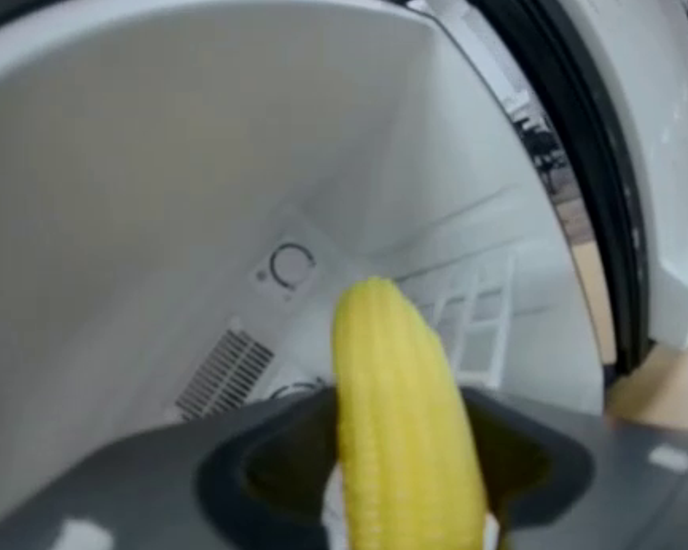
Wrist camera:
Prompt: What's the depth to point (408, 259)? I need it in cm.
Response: 22.4 cm

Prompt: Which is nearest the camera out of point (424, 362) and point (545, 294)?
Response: Point (424, 362)

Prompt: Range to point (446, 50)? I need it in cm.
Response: 9.4 cm

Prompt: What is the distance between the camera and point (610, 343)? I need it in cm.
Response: 18.8 cm

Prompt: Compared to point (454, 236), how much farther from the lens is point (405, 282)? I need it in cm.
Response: 7.1 cm

